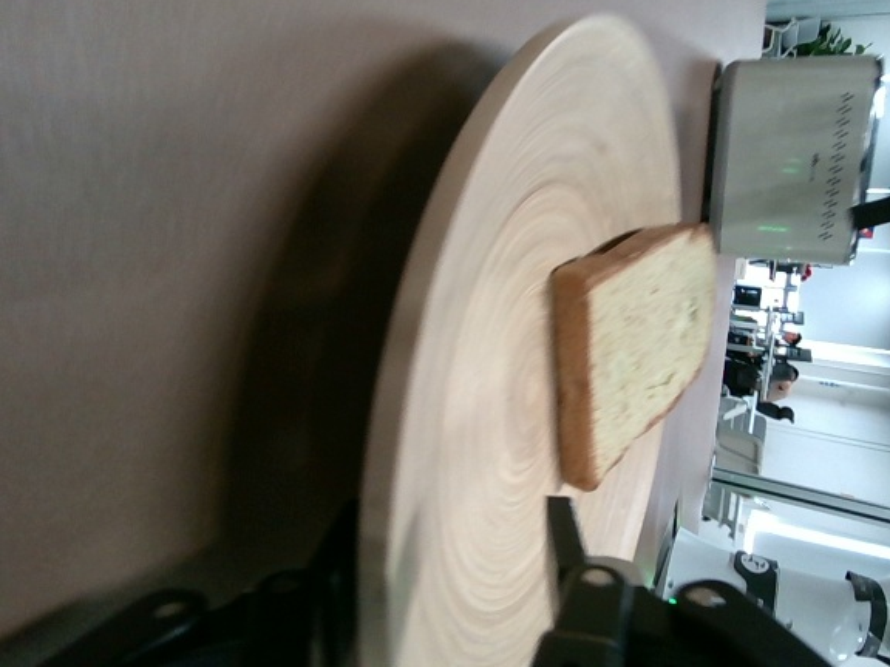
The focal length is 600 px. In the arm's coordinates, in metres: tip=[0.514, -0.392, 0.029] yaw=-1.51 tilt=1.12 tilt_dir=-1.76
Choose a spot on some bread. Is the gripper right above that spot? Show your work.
Bread: pixel (634, 303)
Going straight down, the gripper lands at: (433, 520)
Gap right in the picture ≈ 0.157 m
Gap up in the picture ≈ 0.018 m
Picture right, in the arm's axes = (cos(yaw), sin(yaw)) = (cos(-1.51), sin(-1.51)) = (0.061, -0.998)
Picture up, in the arm's axes = (-sin(yaw), cos(yaw)) = (0.998, 0.061)
Move = gap right · picture right + gap up · picture up = 0.157 · (0.061, -0.998) + 0.018 · (0.998, 0.061) = (0.028, -0.156) m
Goal = tip + move = (0.514, -0.392) + (0.028, -0.156) = (0.542, -0.548) m
Length of the move = √(0.028² + (-0.156)²) = 0.158 m
Lined up (within 0.02 m)? 0.158 ≥ 0.02, so no
